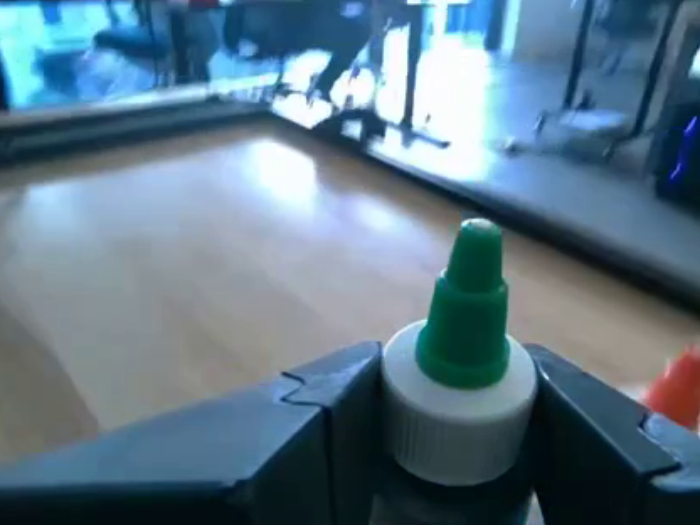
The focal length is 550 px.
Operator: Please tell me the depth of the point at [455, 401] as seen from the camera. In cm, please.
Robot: 8.1 centimeters
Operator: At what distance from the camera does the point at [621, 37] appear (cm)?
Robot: 394.5 centimeters
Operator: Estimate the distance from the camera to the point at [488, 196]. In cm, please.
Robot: 46.8 centimeters
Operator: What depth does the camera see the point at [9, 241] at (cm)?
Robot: 42.3 centimeters
